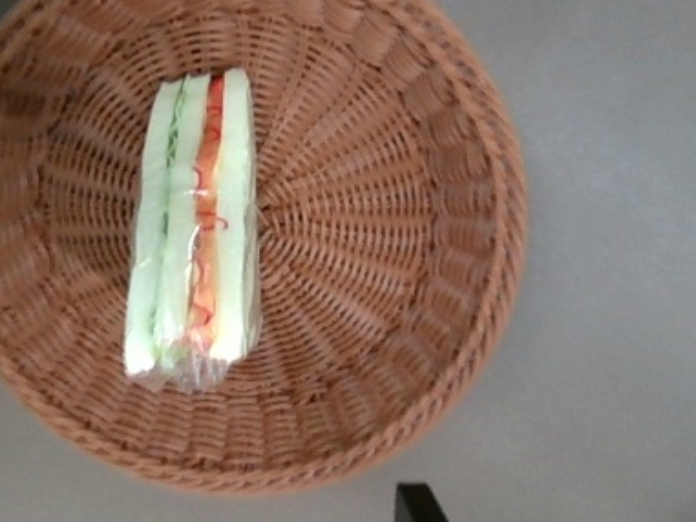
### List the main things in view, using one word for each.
Sandwich, basket

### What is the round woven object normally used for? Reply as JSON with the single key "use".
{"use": "holding or carrying things"}

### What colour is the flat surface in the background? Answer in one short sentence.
The surface is grey.

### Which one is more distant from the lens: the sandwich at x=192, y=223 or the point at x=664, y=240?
the point at x=664, y=240

